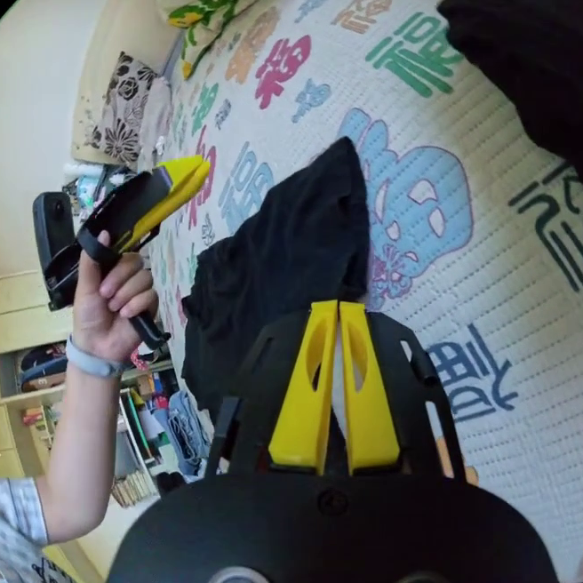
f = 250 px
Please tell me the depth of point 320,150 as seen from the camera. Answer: 23.6 cm
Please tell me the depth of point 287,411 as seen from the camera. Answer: 6.8 cm
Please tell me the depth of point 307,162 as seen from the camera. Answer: 25.1 cm
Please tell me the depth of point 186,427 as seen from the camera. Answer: 84.3 cm
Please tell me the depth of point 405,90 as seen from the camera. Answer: 15.9 cm
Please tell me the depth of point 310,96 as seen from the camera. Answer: 24.4 cm
